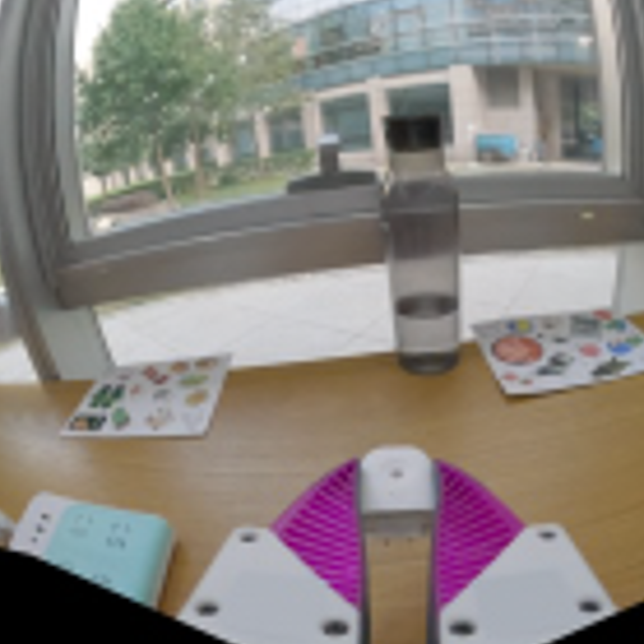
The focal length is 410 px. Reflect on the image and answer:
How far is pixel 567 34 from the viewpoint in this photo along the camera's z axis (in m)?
0.367

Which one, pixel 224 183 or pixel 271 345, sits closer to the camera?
pixel 224 183

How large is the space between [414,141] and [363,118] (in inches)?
6.90

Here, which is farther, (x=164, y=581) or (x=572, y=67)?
(x=572, y=67)

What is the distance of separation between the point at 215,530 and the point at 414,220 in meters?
0.306

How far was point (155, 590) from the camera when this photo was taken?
8.18 inches

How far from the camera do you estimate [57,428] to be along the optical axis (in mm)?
413

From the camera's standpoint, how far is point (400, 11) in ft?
1.276

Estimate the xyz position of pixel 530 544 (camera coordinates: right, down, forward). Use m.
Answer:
(0.050, 0.058, 0.082)

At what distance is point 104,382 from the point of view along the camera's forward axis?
1.621 feet

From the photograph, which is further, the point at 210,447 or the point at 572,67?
the point at 572,67

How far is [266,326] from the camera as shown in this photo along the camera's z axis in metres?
2.190

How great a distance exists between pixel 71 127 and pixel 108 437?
45.1 cm

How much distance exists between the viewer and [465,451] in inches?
11.79

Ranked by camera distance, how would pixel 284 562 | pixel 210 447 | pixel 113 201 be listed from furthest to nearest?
1. pixel 113 201
2. pixel 210 447
3. pixel 284 562

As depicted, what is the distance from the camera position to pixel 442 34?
0.398m

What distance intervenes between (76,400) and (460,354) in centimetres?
49.6

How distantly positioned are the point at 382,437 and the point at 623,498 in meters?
0.206

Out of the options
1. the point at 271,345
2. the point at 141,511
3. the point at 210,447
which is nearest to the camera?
the point at 141,511

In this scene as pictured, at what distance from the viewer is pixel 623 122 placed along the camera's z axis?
1.252 ft

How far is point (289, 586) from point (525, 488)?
0.239 m

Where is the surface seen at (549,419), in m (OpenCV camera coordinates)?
(0.193, 0.088, 0.305)

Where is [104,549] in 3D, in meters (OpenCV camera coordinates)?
(-0.165, 0.161, 0.221)
